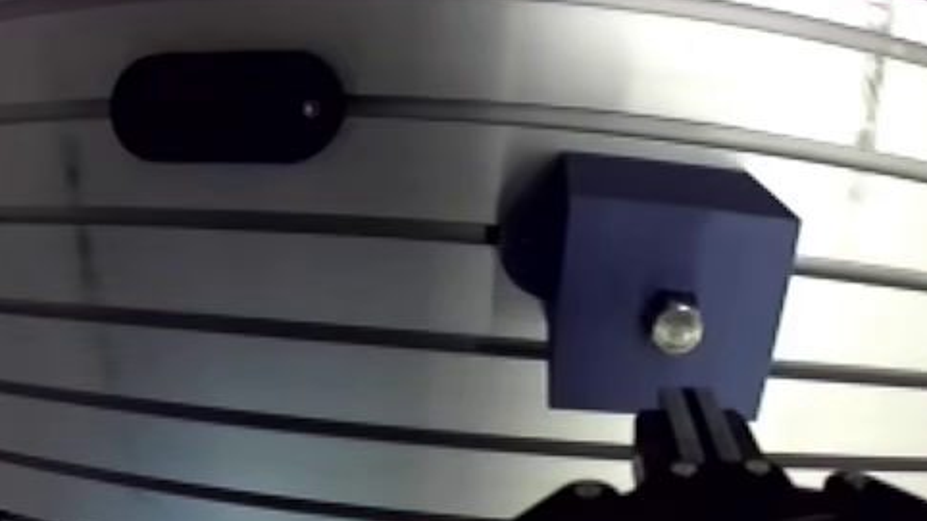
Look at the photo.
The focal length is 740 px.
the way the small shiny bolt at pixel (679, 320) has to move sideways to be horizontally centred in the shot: left.
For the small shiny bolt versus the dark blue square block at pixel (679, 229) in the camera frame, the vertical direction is down.
